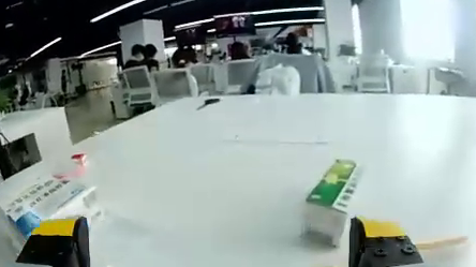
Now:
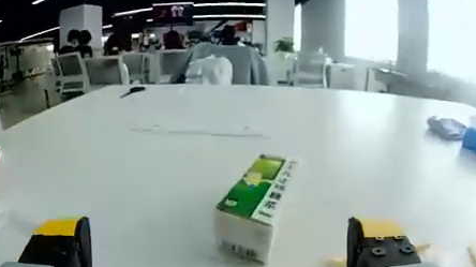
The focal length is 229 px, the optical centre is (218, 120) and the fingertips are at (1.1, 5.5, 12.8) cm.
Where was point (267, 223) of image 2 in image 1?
[344, 211]
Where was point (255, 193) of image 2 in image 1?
[334, 189]
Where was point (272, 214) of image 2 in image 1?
[347, 205]
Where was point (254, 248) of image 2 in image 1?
[332, 232]
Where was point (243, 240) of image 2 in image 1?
[325, 226]
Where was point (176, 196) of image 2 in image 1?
[264, 196]
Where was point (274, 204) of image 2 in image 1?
[348, 197]
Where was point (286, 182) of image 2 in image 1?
[357, 181]
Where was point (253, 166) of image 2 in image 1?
[331, 169]
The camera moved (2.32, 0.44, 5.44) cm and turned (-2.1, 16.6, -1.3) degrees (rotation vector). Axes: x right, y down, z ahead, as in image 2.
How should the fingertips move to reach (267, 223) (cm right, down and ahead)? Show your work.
Match in image 1: (344, 211)
Lens distortion: too large to triangulate
Depth ≈ 16.0 cm
Right of the camera ≈ 3.7 cm
Down from the camera ≈ 8.0 cm
From the fingertips = (right, down, depth) - fingertips = (3.7, 8.0, 16.0) - (1.1, 5.5, 12.8) = (2.6, 2.5, 3.2) cm
Would closing now pinch that exact spot? no
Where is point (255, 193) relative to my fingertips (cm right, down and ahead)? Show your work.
Match in image 1: (334, 189)
Lens distortion: too large to triangulate
Depth ≈ 19.6 cm
Right of the camera ≈ 3.3 cm
Down from the camera ≈ 6.6 cm
From the fingertips = (right, down, depth) - fingertips = (3.3, 6.6, 19.6) - (1.1, 5.5, 12.8) = (2.2, 1.1, 6.8) cm
Would closing now pinch that exact spot? no
